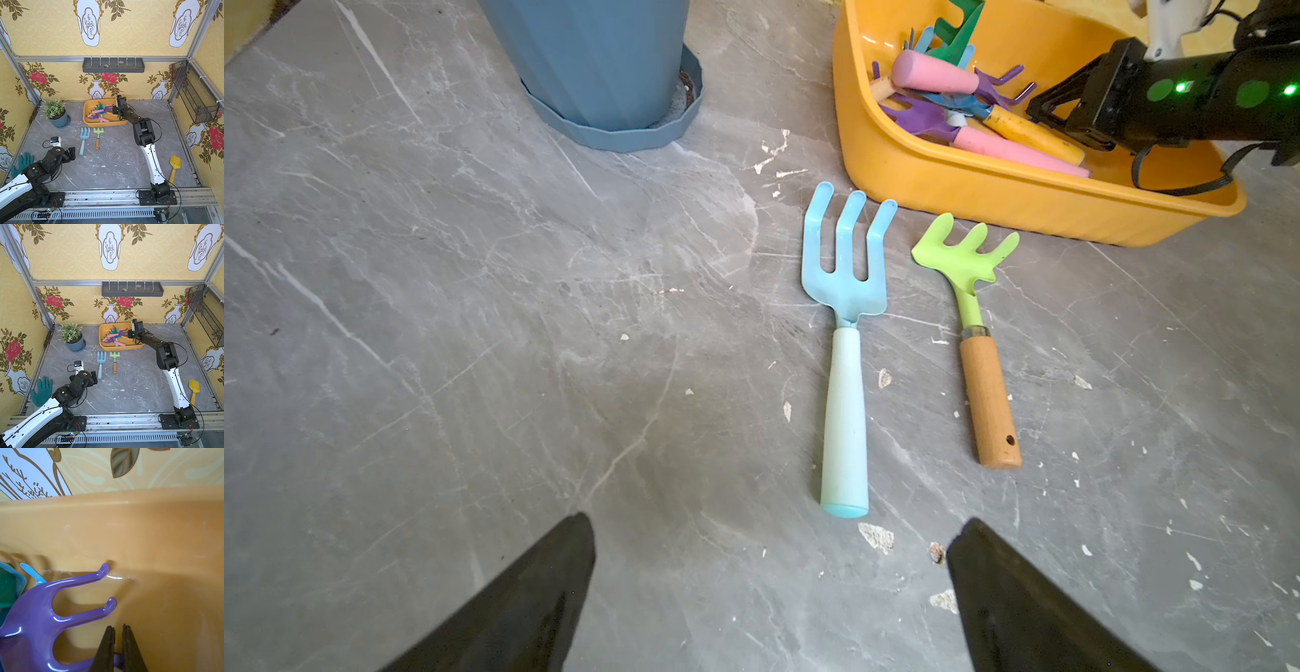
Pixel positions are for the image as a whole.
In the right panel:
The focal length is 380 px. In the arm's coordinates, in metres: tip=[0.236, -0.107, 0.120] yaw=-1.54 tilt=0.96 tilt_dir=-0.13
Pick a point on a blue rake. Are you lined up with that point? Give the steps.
Blue rake: pixel (844, 407)
Going straight down, the gripper lands at: (714, 533)
Error right in the image ≈ 0.069 m
Error up in the image ≈ 0.060 m
Image right, in the arm's axes = (cos(yaw), sin(yaw)) = (cos(-1.54), sin(-1.54)) = (0.031, -1.000)
Image up, in the arm's axes = (-sin(yaw), cos(yaw)) = (1.000, 0.031)
Move = error right * image right + error up * image up = 0.069 * (0.031, -1.000) + 0.060 * (1.000, 0.031) = (0.062, -0.067) m
Goal = tip + move = (0.236, -0.107) + (0.062, -0.067) = (0.298, -0.174) m
Distance to move = sqrt(0.062^2 + (-0.067)^2) = 0.091 m
Lined up (within 0.02 m)? 0.091 >= 0.02, so no
